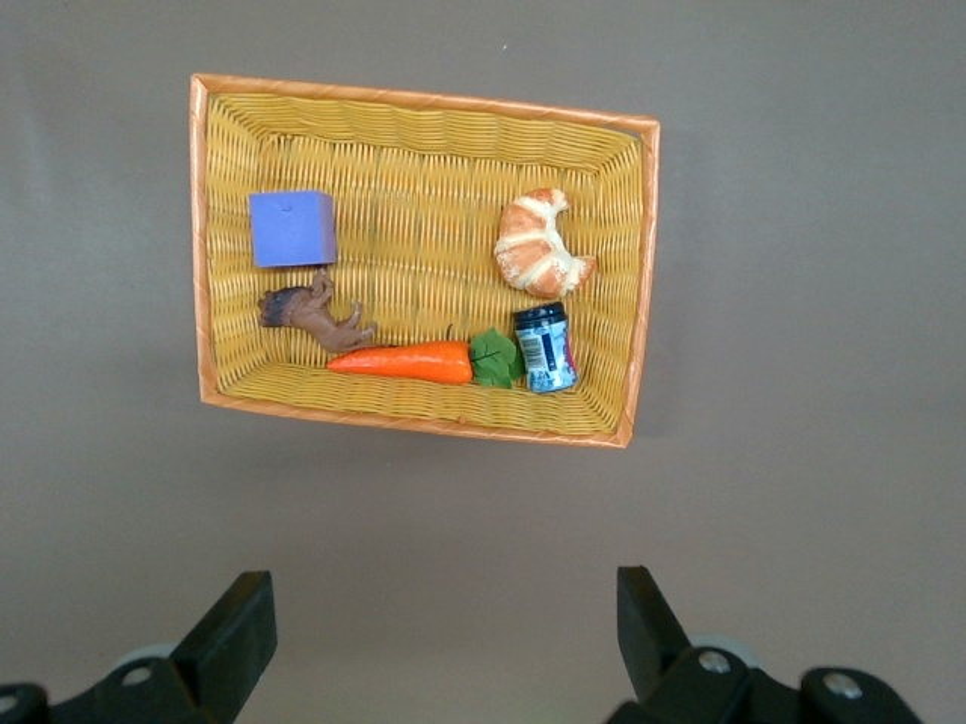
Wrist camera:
Question: Can I get the width of the yellow tray located at (642, 288)?
Answer: 39.9 cm

Question: What's the range from the camera to the yellow tray located at (642, 288)?
Answer: 51.4 cm

